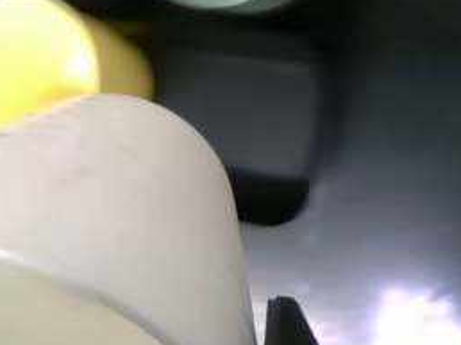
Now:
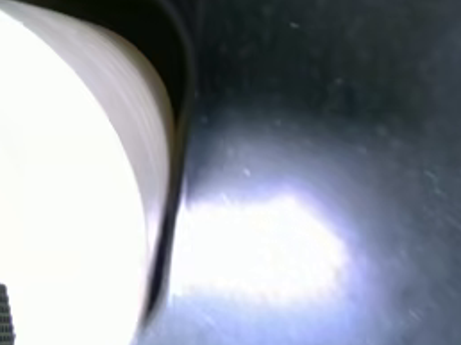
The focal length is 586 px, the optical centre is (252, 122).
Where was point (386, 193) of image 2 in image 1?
[418, 181]
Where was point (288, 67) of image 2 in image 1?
[360, 105]
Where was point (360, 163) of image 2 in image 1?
[401, 162]
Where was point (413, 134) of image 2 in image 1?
[433, 145]
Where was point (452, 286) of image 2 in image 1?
out of view
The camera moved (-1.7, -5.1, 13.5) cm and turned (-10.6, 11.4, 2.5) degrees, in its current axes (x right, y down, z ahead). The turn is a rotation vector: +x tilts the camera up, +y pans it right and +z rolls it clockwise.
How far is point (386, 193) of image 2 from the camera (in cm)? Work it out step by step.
In image 1: (418, 181)
Lens distortion: small
Without the rotation = (418, 181) rotated by (10.6, -11.4, -2.5) degrees = (297, 67)
Parallax in y = 67 − 193 = -126 px
Pixels from centre = 67 − 122 = -55 px
Depth = (focal length × move down − pixels from centre × move ahead) ÷ parallax = (586 × (-5.1) − (-55) × 13.5) ÷ (-126) = (-2988.6 − (-742.5)) ÷ (-126) = -2246.1 ÷ (-126) = 17.8 cm
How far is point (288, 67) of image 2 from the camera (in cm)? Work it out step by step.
In image 1: (360, 105)
Lens distortion: small
Without the rotation = (360, 105) rotated by (10.6, -11.4, -2.5) degrees = (240, -7)
Parallax in y = -7 − 67 = -74 px
Pixels from centre = -7 − 122 = -129 px
Depth = (focal length × move down − pixels from centre × move ahead) ÷ parallax = (586 × (-5.1) − (-129) × 13.5) ÷ (-74) = (-2988.6 − (-1741.5)) ÷ (-74) = -1247.1 ÷ (-74) = 16.9 cm
